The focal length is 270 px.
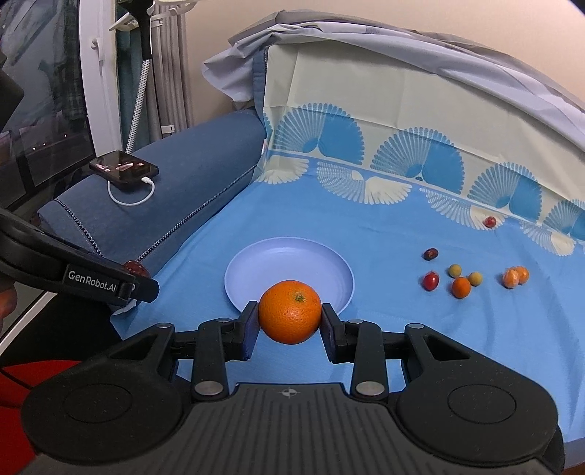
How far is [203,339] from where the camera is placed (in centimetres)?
8.3

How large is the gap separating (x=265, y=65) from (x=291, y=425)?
87.4 cm

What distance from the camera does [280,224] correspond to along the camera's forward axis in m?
0.572

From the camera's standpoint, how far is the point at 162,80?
29.99 inches

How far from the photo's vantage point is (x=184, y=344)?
0.087 m

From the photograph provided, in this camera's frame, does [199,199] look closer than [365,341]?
No

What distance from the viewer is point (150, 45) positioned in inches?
23.96

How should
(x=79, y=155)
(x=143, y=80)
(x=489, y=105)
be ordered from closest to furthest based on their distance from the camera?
1. (x=489, y=105)
2. (x=143, y=80)
3. (x=79, y=155)

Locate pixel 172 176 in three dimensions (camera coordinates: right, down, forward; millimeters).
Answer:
(-218, -126, 458)

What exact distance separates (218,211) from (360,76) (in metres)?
0.522

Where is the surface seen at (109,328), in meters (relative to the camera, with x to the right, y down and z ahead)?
(-0.266, 0.123, 0.324)

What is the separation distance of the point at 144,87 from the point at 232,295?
29.50 inches

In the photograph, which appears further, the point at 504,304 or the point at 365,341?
the point at 504,304

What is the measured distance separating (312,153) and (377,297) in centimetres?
49.3

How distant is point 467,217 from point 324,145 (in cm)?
44.4

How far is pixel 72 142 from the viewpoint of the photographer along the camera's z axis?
157.0 centimetres

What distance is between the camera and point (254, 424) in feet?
0.150

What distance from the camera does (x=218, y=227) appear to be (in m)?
0.543

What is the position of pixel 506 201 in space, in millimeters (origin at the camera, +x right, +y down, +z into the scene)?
(636, -127, 613)

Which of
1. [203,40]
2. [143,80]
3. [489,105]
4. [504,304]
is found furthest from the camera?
[203,40]

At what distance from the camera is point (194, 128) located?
2.062 ft

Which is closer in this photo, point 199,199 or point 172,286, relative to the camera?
point 172,286

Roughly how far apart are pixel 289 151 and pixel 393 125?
1.016 ft
